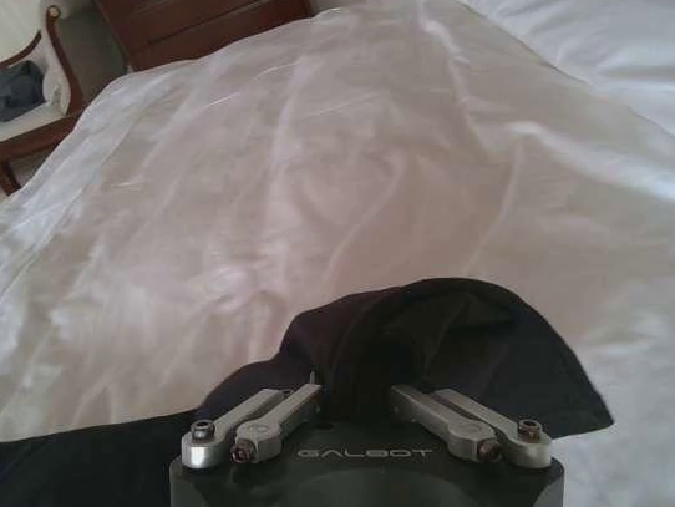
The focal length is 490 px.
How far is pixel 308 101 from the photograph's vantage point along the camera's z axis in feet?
2.805

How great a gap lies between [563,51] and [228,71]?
0.785 m

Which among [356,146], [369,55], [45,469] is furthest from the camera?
[369,55]

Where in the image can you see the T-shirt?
(430, 339)

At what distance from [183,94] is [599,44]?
89.7 cm

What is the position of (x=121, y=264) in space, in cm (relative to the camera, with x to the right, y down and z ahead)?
(-29.6, 1.6, 65.8)

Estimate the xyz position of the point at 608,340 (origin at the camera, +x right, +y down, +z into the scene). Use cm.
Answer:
(19.1, 6.2, 34.6)

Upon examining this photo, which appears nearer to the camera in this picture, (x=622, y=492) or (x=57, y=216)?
(x=622, y=492)

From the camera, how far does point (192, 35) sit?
284.5 cm

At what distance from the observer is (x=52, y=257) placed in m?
0.724

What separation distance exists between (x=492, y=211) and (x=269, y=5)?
8.811ft

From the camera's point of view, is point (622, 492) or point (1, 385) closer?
point (622, 492)

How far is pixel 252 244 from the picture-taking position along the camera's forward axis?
59.8cm

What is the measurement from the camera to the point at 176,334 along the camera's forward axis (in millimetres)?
528

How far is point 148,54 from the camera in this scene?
2903mm

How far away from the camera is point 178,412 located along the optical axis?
44.0 cm

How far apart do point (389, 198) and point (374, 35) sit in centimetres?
62.2

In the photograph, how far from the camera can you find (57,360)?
1.815 feet
